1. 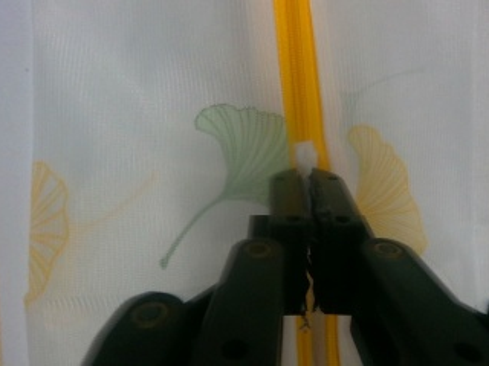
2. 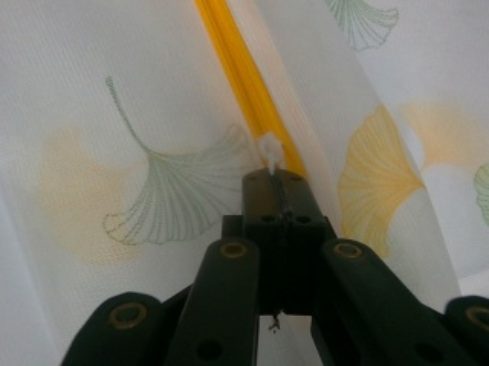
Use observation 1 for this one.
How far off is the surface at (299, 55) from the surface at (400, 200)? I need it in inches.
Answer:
It comes to 3 in.
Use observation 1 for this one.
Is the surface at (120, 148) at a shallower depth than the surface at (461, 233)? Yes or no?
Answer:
Yes.
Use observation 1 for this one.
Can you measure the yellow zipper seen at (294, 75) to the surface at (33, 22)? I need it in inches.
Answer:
Around 4 in, point to point.
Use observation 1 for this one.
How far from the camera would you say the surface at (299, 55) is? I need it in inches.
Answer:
Depth: 4 in.
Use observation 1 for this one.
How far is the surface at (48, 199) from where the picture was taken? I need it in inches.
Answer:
It's roughly 5 in from the lens.
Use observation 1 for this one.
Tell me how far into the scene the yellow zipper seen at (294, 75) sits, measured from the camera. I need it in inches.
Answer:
Around 5 in.
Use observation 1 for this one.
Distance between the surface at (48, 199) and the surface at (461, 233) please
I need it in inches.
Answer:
Around 7 in.
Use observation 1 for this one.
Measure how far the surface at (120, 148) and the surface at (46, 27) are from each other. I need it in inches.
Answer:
Straight line: 2 in.
